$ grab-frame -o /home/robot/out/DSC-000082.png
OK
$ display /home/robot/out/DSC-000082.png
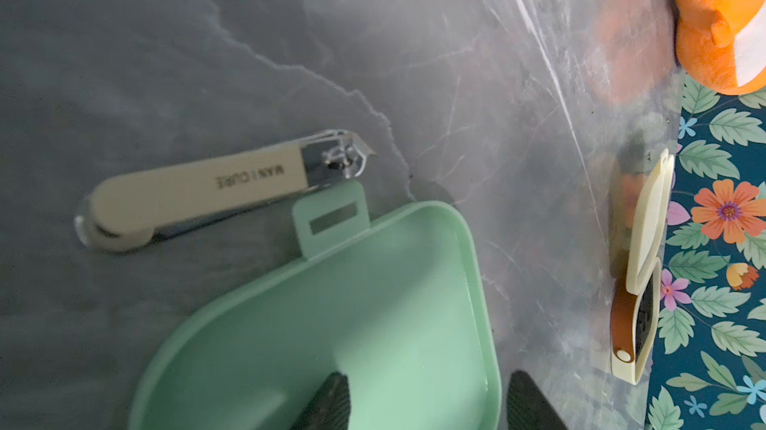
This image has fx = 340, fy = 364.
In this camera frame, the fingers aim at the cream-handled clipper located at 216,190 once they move up.
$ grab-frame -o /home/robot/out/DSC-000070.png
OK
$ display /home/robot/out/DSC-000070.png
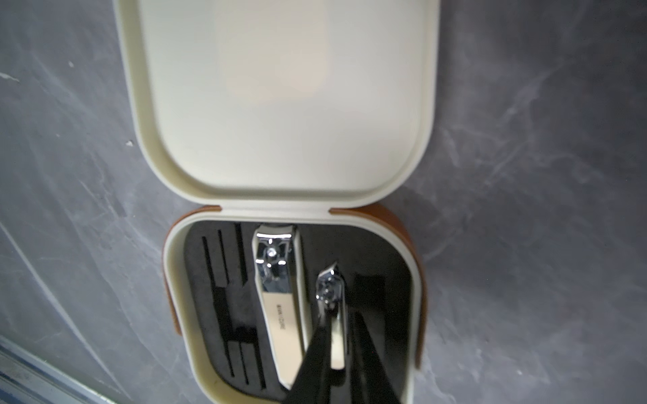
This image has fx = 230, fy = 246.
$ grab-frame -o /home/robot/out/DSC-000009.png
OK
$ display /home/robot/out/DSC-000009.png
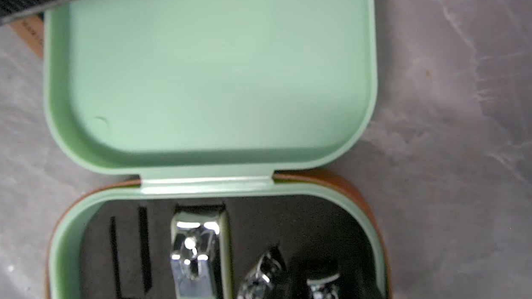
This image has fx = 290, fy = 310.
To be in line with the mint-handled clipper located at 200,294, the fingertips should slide 3.8cm left.
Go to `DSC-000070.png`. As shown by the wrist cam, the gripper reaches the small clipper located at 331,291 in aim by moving up.
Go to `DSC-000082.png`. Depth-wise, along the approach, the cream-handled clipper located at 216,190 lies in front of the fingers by 0.5cm.
